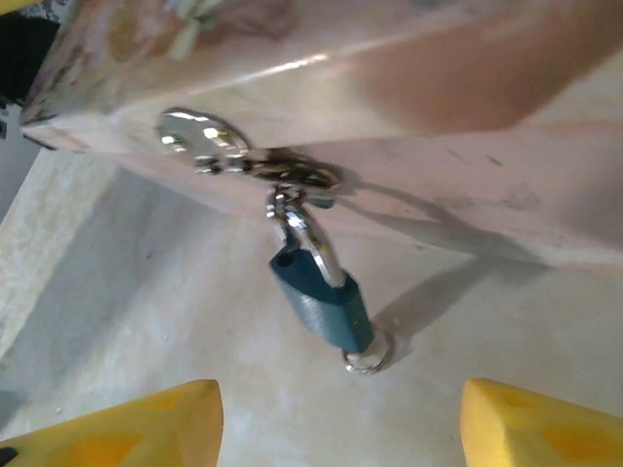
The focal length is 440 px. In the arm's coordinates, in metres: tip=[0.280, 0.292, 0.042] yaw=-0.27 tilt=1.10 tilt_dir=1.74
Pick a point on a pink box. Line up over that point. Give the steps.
Pink box: pixel (429, 51)
Going straight down, the gripper lands at: (418, 413)
Error right in the image ≈ 0.052 m
Error up in the image ≈ 0.021 m
Image right, in the arm's axes = (cos(yaw), sin(yaw)) = (cos(-0.27), sin(-0.27)) = (0.964, -0.267)
Image up, in the arm's axes = (-sin(yaw), cos(yaw)) = (0.267, 0.964)
Move = error right * image right + error up * image up = 0.052 * (0.964, -0.267) + 0.021 * (0.267, 0.964) = (0.056, 0.006) m
Target = tip + move = (0.280, 0.292) + (0.056, 0.006) = (0.336, 0.298) m
Length of the move = sqrt(0.056^2 + 0.006^2) = 0.056 m
Already lined up (within 0.02 m)? 0.056 >= 0.02, so no
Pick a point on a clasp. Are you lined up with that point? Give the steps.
Clasp: pixel (294, 172)
Going straight down, the gripper lands at: (418, 413)
Error right in the image ≈ 0.012 m (as if seen from straight overhead; perspective puts the point's pixel left of the landing spot)
Error up in the image ≈ 0.038 m
Image right, in the arm's axes = (cos(yaw), sin(yaw)) = (cos(-0.27), sin(-0.27)) = (0.964, -0.267)
Image up, in the arm's axes = (-sin(yaw), cos(yaw)) = (0.267, 0.964)
Move = error right * image right + error up * image up = 0.012 * (0.964, -0.267) + 0.038 * (0.267, 0.964) = (0.022, 0.033) m
Target = tip + move = (0.280, 0.292) + (0.022, 0.033) = (0.302, 0.325) m
Length of the move = sqrt(0.022^2 + 0.033^2) = 0.040 m
Lined up (within 0.02 m)? 0.040 >= 0.02, so no
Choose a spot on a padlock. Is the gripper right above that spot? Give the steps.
Padlock: pixel (322, 303)
Going straight down, the gripper lands at: (418, 413)
Error right in the image ≈ -0.001 m
Error up in the image ≈ 0.020 m
Image right, in the arm's axes = (cos(yaw), sin(yaw)) = (cos(-0.27), sin(-0.27)) = (0.964, -0.267)
Image up, in the arm's axes = (-sin(yaw), cos(yaw)) = (0.267, 0.964)
Move = error right * image right + error up * image up = -0.001 * (0.964, -0.267) + 0.020 * (0.267, 0.964) = (0.004, 0.020) m
Target = tip + move = (0.280, 0.292) + (0.004, 0.020) = (0.284, 0.312) m
Length of the move = sqrt(0.004^2 + 0.020^2) = 0.02040 m
Lined up (within 0.02 m)? 0.02040 >= 0.02, so no
